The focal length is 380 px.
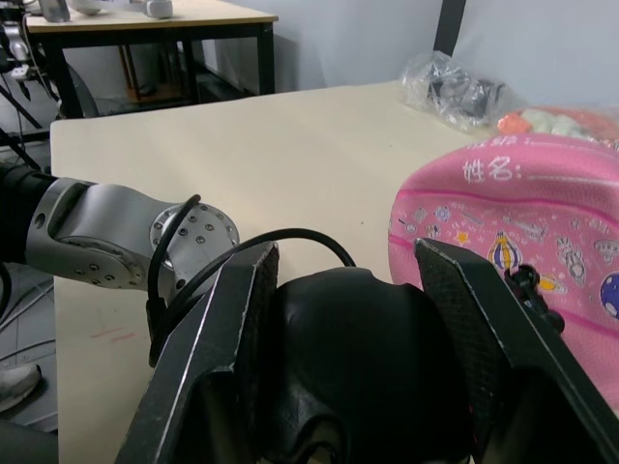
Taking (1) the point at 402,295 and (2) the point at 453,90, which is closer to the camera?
(1) the point at 402,295

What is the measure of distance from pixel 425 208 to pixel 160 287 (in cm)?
17.9

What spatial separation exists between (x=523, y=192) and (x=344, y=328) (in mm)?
189

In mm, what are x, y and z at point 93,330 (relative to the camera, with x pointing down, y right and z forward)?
(78, -168, 292)

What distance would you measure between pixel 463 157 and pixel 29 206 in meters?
0.269

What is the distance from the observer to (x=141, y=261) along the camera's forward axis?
22.6 centimetres

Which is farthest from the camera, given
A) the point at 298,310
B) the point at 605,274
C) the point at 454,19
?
the point at 454,19

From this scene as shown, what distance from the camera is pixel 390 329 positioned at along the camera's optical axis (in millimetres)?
76

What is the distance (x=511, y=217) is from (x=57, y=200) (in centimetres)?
27.5

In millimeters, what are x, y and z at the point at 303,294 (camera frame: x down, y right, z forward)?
(14, -1, 83)

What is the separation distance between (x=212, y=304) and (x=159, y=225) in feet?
0.599

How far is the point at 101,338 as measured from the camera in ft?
0.938

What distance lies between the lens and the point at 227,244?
241 millimetres

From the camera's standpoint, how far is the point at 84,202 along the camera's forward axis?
232 mm

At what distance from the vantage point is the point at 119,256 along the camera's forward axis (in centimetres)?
22.2

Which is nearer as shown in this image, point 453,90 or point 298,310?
point 298,310

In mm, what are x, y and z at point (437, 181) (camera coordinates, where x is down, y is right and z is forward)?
(-33, 85, 254)

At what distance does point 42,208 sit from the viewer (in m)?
0.222

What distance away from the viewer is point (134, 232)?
229mm

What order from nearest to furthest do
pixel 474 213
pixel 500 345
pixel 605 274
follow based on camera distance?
pixel 500 345 → pixel 605 274 → pixel 474 213

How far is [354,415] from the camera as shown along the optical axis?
0.064 m

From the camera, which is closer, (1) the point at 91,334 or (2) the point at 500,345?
(2) the point at 500,345

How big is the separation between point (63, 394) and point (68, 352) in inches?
1.41
